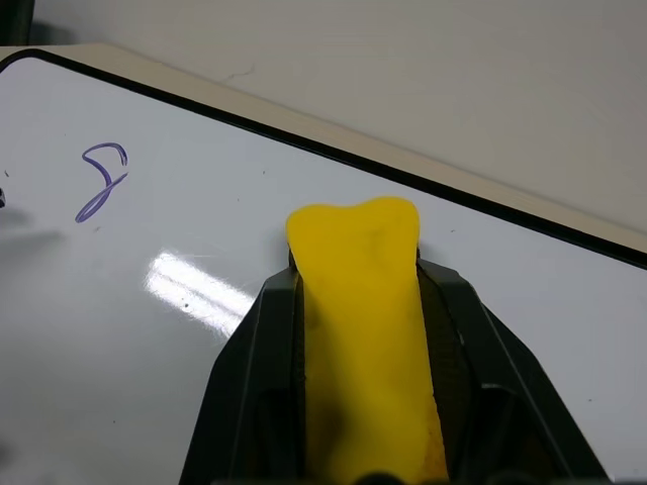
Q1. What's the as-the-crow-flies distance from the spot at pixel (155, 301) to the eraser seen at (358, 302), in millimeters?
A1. Around 60 millimeters

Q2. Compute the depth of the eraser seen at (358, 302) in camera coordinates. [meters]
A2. Around 0.09 meters

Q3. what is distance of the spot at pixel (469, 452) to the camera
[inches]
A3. Around 3 inches

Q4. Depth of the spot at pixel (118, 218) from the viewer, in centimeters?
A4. Around 13 centimeters

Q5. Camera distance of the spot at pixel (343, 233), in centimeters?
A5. Around 10 centimeters

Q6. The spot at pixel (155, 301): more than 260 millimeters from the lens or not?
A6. No

